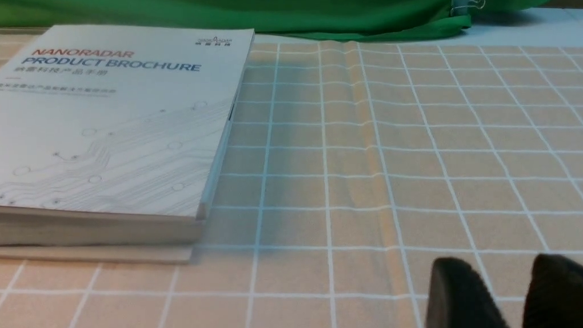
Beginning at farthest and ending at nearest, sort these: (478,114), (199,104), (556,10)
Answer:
(556,10)
(478,114)
(199,104)

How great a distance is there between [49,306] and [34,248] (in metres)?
0.046

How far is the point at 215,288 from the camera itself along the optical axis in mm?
300

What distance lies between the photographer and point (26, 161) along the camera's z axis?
0.338 m

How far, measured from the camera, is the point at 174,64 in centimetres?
44.6

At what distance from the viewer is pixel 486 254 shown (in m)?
0.314

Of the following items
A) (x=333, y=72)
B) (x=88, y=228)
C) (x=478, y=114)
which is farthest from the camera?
(x=333, y=72)

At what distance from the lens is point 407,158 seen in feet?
1.309

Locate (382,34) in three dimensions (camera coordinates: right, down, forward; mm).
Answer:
(108, -154, 610)

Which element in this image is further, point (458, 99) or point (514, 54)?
point (514, 54)

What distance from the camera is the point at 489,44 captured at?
1.883ft

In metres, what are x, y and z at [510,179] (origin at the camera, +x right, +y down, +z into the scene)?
(0.160, 0.011, 0.374)

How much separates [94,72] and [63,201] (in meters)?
0.167

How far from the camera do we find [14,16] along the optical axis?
621 millimetres

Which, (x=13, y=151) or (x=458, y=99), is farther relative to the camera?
(x=458, y=99)

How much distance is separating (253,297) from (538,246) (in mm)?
178

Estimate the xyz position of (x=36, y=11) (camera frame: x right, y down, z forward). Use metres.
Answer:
(-0.296, -0.178, 0.617)

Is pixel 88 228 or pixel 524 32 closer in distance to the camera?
pixel 88 228

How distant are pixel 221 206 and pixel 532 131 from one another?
263 millimetres

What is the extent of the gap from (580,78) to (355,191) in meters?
0.291

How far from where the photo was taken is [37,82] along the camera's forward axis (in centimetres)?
42.7

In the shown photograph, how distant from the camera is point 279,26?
0.617m

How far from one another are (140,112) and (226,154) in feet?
0.234
